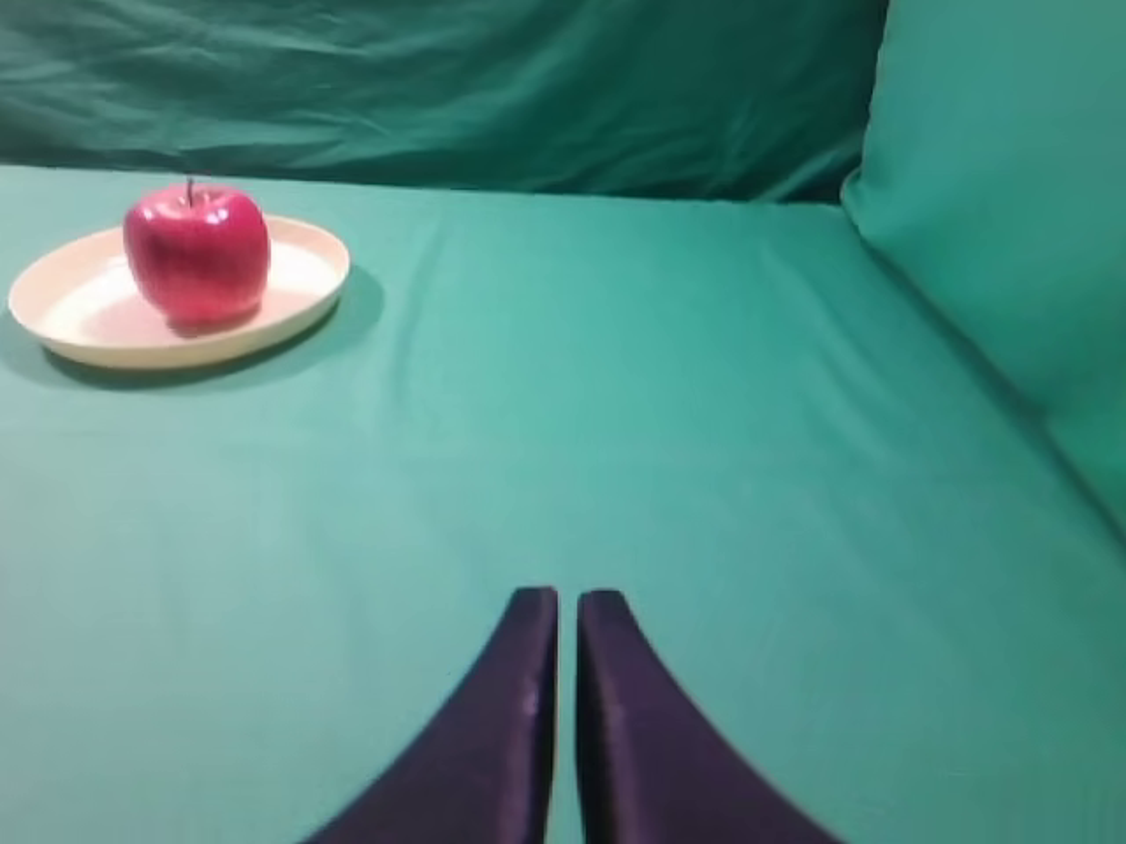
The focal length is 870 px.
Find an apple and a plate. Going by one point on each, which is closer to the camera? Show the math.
Apple: pixel (197, 241), depth ≈ 46.1 cm
Plate: pixel (76, 298), depth ≈ 52.0 cm
Depths: 46.1 < 52.0
Closer to the camera: apple
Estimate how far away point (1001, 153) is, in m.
0.45
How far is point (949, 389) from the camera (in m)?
0.46
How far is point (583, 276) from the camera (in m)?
0.57
